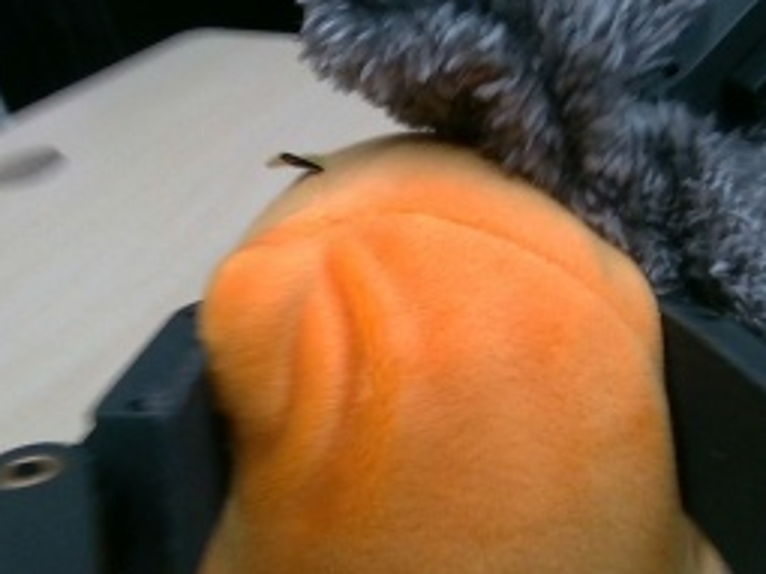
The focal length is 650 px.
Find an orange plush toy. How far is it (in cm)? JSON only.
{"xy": [452, 521], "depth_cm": 7.2}
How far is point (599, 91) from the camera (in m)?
0.093
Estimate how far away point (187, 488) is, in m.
0.071
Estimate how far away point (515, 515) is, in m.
0.072
